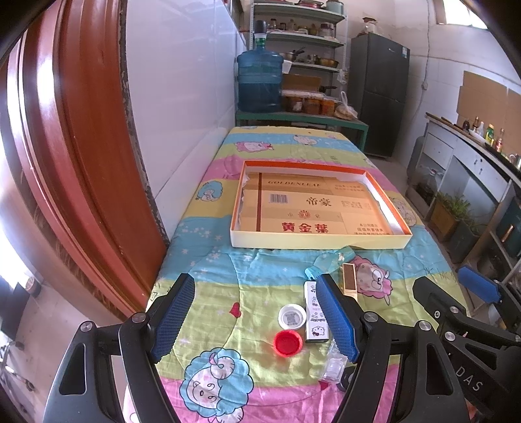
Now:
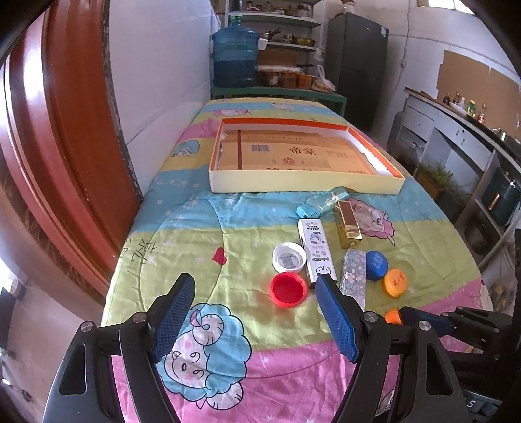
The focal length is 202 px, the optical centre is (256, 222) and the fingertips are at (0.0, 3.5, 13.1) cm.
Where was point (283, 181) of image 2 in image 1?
[296, 242]
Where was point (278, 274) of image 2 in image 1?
[281, 331]
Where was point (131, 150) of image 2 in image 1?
[159, 202]
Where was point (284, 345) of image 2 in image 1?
[279, 384]
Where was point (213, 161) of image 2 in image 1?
[234, 216]
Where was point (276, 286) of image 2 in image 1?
[278, 340]
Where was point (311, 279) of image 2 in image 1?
[307, 336]
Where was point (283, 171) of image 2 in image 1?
[297, 233]
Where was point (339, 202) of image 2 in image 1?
[344, 265]
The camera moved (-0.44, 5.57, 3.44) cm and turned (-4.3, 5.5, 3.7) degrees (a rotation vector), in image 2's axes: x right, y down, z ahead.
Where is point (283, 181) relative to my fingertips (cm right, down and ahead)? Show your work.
In image 1: (296, 242)
Lens distortion: small
Corrected for the turn = (296, 242) rotated by (4.3, -5.5, -3.7) degrees = (277, 225)
Parallax in y = 225 - 181 = 44 px
Pixels from centre = 225 - 222 = 3 px
Depth = (focal length * move down - pixels from centre * move ahead) / parallax = (202 * 5.57 - 3 * 3.44) / 44 = (1125.14 - 10.32) / 44 = 1114.82 / 44 = 25.3 cm
Right of the camera = (x - centre x) * depth / focal length = (283 - 256) * 25.3 / 202 = 3.4 cm
Down from the camera = (y - centre y) * depth / focal length = (181 - 222) * 25.3 / 202 = -5.1 cm
Offset = (right, down, depth) - fingertips = (3.4, -5.1, 25.3) - (0.0, 3.5, 13.1) = (3.4, -8.6, 12.2) cm
Between the fingers? no
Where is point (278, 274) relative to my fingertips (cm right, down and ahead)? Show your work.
In image 1: (281, 331)
Lens distortion: too large to triangulate
Depth by eye ≈ 16.6 cm
Right of the camera ≈ 1.9 cm
Down from the camera ≈ 4.4 cm
Offset = (right, down, depth) - fingertips = (1.9, 4.4, 16.6) - (0.0, 3.5, 13.1) = (1.9, 0.9, 3.5) cm
Between the fingers? no
